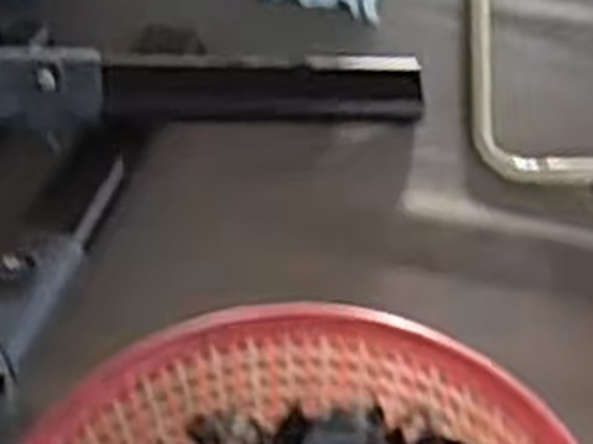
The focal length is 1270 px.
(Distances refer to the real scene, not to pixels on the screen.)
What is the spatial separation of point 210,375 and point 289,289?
15.1cm

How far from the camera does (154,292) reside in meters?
0.840

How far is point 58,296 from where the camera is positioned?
809mm

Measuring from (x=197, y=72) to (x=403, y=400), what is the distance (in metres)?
0.316

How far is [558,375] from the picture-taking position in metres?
0.791

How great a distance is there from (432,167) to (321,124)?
0.086 metres

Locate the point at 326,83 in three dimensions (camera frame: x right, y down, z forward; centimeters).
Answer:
(2.1, -10.0, 93.3)

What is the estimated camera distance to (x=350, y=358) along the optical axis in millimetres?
716

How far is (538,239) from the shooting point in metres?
0.854

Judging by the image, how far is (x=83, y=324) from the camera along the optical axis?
81.3cm

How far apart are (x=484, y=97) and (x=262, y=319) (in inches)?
12.52

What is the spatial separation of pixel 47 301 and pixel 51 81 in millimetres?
165

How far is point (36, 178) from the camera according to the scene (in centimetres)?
87.0

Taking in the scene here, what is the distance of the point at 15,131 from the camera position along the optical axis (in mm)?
893

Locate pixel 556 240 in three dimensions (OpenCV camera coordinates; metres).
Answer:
(0.171, 0.013, 0.852)

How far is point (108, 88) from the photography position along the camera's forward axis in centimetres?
89.2

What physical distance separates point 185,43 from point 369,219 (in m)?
0.206

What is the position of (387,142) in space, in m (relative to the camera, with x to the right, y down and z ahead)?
(0.065, -0.057, 0.925)
